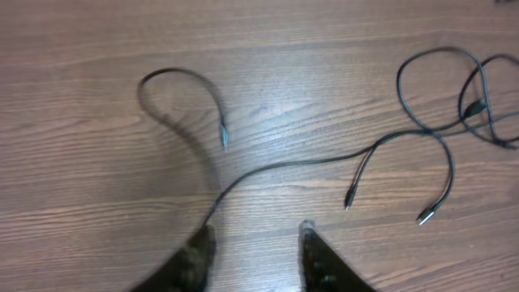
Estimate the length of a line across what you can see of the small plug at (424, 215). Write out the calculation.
True span ≈ 3.3 cm
Endpoints: (418, 222), (432, 208)
Span in pixels = √((432 - 418)² + (222 - 208)²) = 20 px
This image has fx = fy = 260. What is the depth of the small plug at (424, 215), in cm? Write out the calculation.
Distance = focal length · true span / span in pixels = 260 · 3.3 / 20 = 42.9 cm
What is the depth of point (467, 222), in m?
0.44
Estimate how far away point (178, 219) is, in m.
0.39
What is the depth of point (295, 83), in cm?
40.7
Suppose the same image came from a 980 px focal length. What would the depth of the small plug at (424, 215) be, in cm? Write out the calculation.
Distance = focal length · true span / span in pixels = 980 · 3.3 / 20 = 161.7 cm
